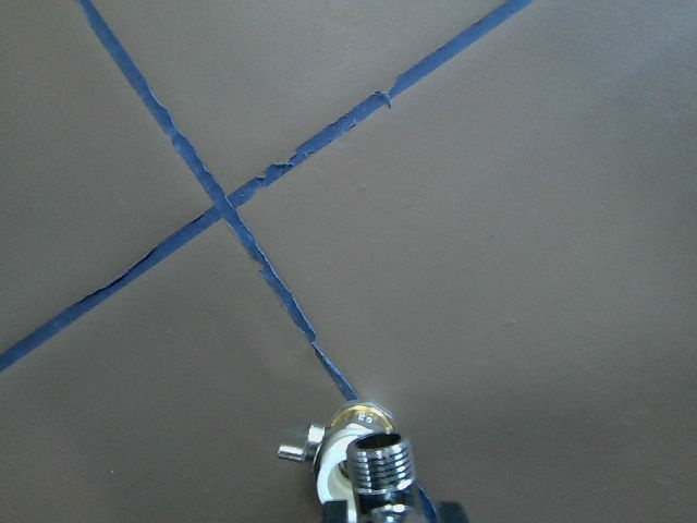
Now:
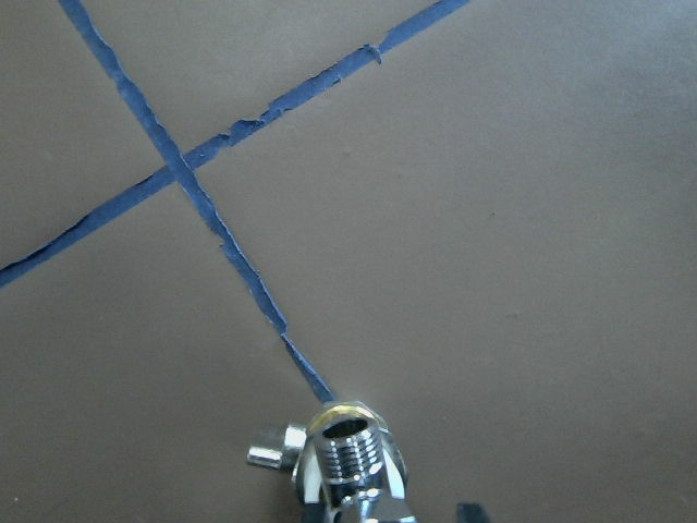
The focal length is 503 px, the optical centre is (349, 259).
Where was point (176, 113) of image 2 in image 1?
[220, 161]
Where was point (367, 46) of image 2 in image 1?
[378, 92]
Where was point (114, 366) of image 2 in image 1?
[181, 370]
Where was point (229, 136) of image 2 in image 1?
[264, 178]
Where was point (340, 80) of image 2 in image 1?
[355, 124]
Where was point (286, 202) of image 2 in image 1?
[313, 232]
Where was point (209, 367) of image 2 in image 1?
[255, 370]
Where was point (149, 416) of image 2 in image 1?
[209, 409]
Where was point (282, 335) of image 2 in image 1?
[312, 343]
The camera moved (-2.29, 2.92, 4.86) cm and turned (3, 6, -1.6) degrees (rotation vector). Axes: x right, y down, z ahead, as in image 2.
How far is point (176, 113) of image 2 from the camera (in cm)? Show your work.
Same point in image 1: (220, 161)
Lens distortion: small
With the camera's turn undone = (220, 161) rotated by (-3, -6, 1.6) degrees = (166, 181)
Shift in y = 181 - 113 = 68 px
Pixels from centre = 181 - 259 = -78 px
Depth = (focal length * move down - pixels from centre * move ahead) / shift = (503 * 2.92 - (-78) * 4.86) / 68 = (1468.76 - (-379.08)) / 68 = 1847.84 / 68 = 27.2 cm
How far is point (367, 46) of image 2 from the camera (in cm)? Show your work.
Same point in image 1: (378, 92)
Lens distortion: small
With the camera's turn undone = (378, 92) rotated by (-3, -6, 1.6) degrees = (329, 121)
Shift in y = 121 - 46 = 75 px
Pixels from centre = 121 - 259 = -138 px
Depth = (focal length * move down - pixels from centre * move ahead) / shift = (503 * 2.92 - (-138) * 4.86) / 75 = (1468.76 - (-670.68)) / 75 = 2139.44 / 75 = 28.5 cm
